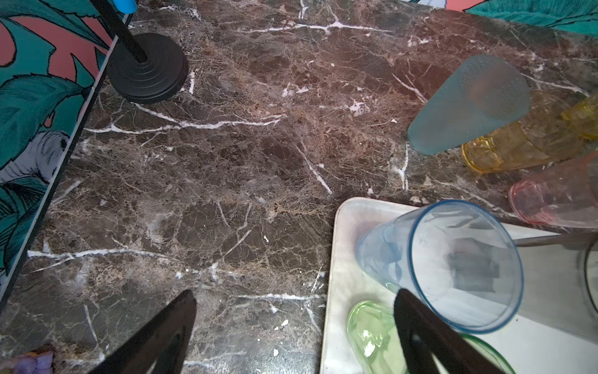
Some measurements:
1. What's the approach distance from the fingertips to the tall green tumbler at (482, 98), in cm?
17.0
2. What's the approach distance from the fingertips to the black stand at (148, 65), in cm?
28.8
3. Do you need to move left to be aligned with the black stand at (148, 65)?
Yes
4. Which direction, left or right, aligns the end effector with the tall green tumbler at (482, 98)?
right
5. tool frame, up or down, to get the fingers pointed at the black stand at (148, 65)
up
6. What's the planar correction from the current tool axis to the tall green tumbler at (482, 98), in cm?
19.8 right; 6.2 up
